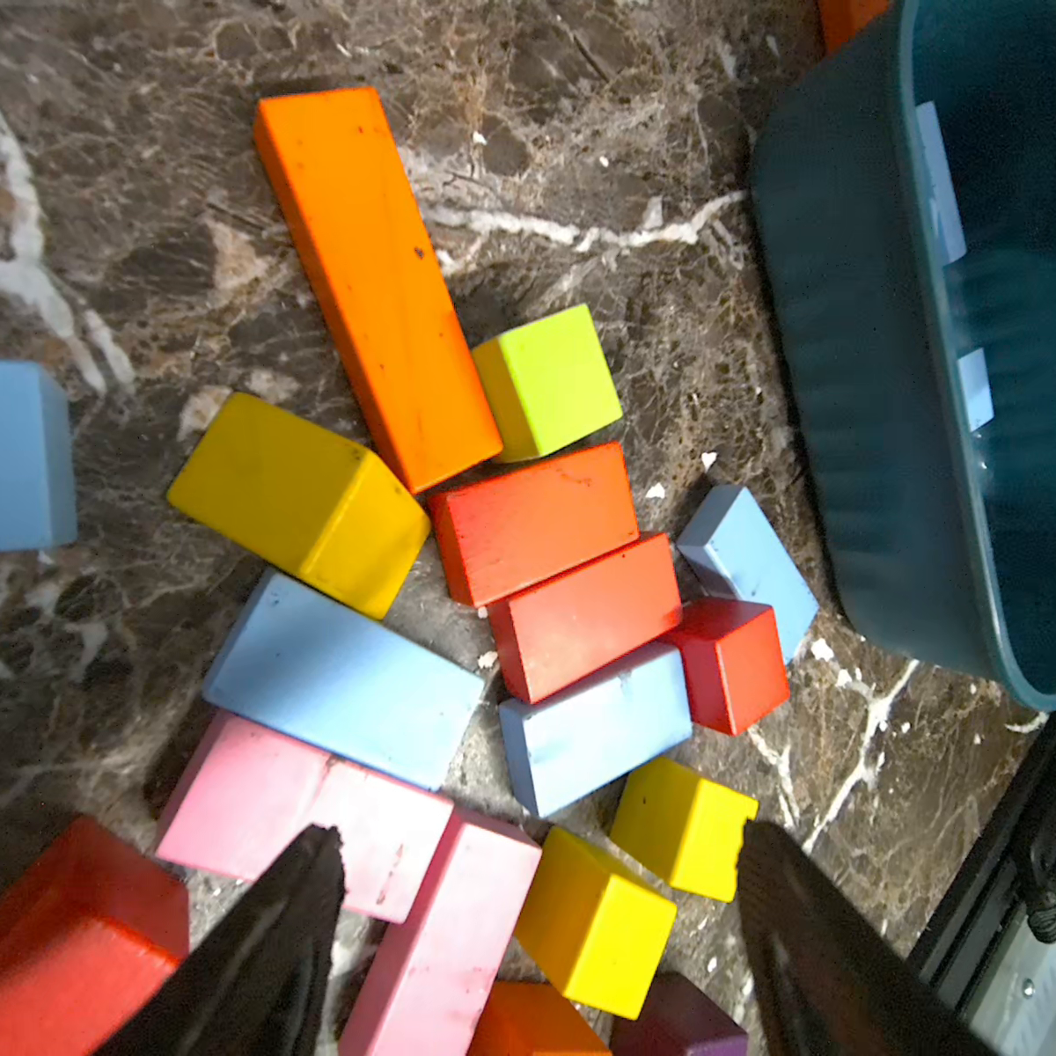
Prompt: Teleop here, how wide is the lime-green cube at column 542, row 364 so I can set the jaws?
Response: Around 3.3 centimeters

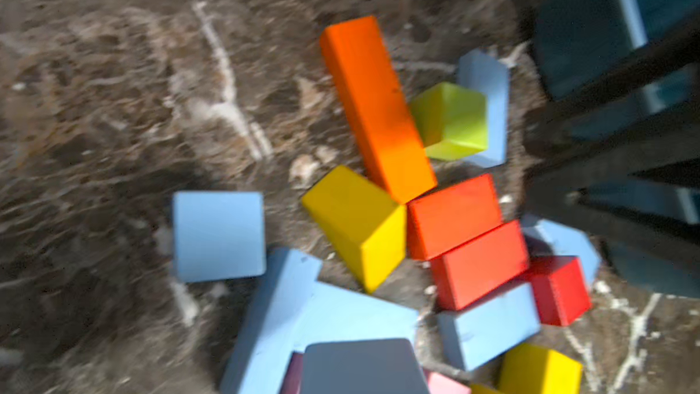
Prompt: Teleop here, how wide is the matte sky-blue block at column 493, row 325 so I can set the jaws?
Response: Around 3.1 centimeters

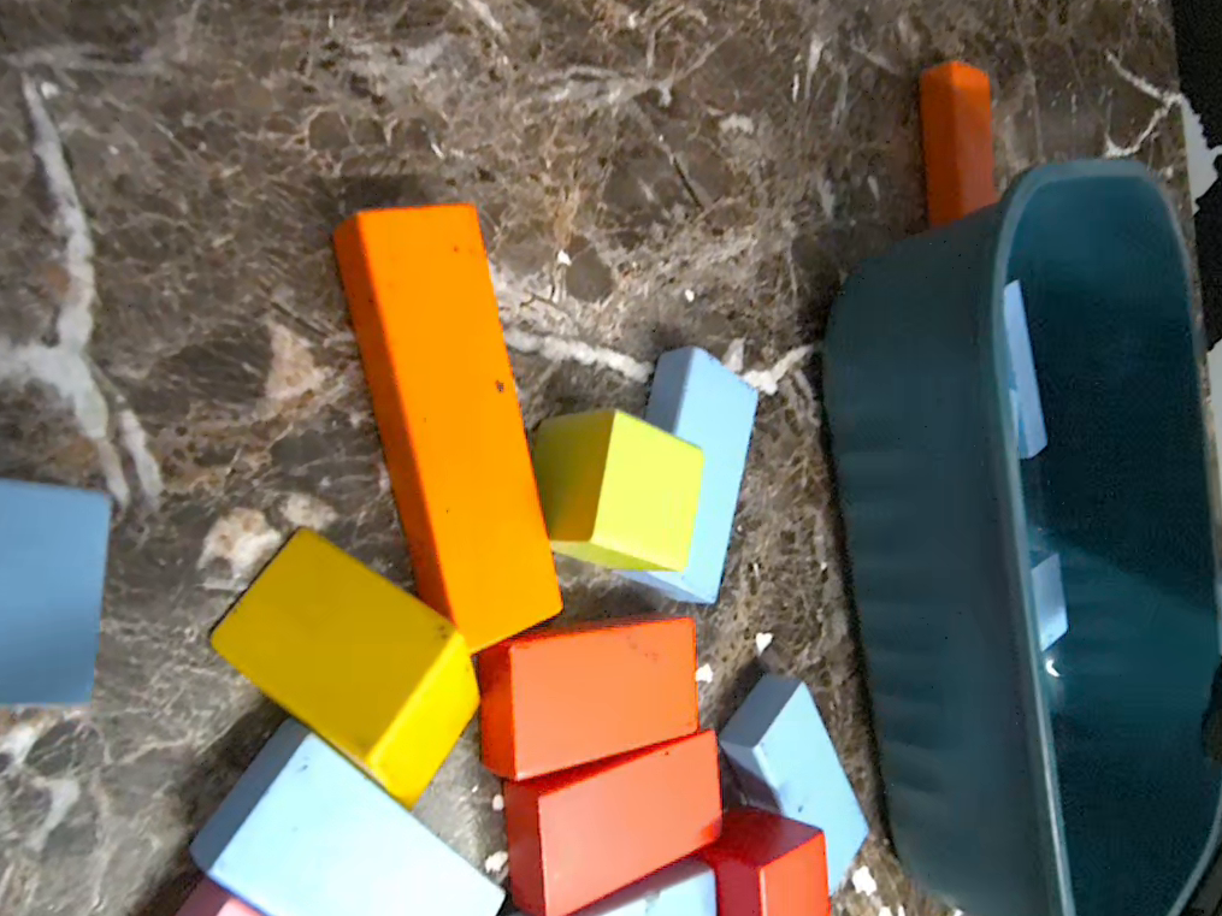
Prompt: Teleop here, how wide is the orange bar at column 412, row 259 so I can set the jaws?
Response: Around 3.1 centimeters

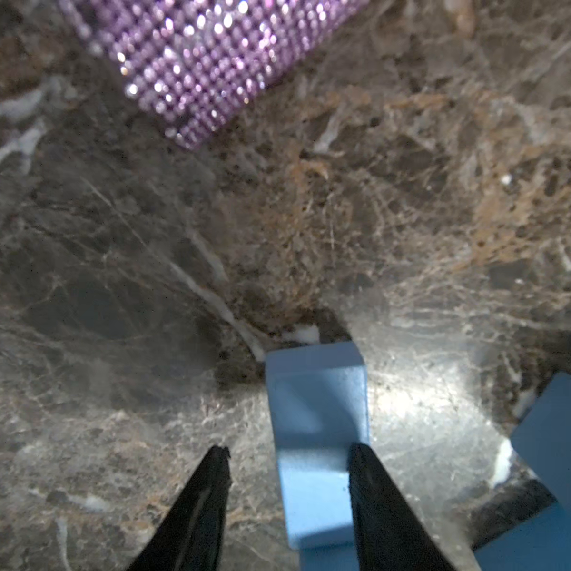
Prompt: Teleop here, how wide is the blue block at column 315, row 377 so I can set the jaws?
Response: Around 2.7 centimeters

